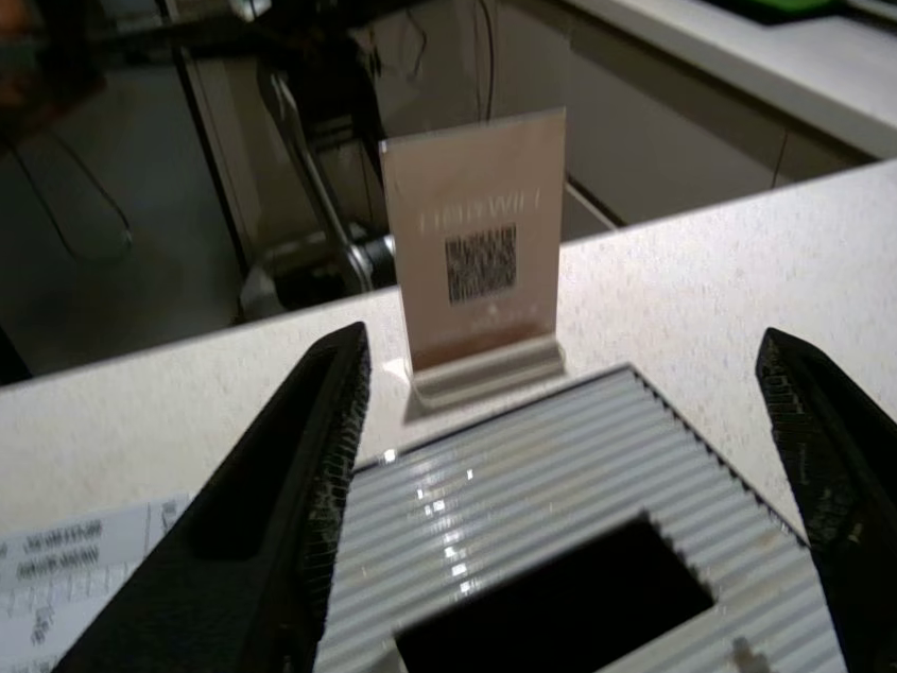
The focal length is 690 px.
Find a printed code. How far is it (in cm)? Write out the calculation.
Pixel: (481, 254)
Edge pixels: (446, 272), (515, 257)
Span in pixels = √((515 − 446)² + (272 − 257)²) = 71 px
Actual span ≈ 4.2 cm
Depth = focal length × actual span ÷ span in pixels = 690 × 4.2 ÷ 71 = 40.8 cm
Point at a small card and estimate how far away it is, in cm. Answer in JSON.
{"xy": [471, 176], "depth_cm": 35.9}
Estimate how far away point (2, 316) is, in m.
1.47
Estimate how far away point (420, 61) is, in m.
1.54
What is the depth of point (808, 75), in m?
0.84
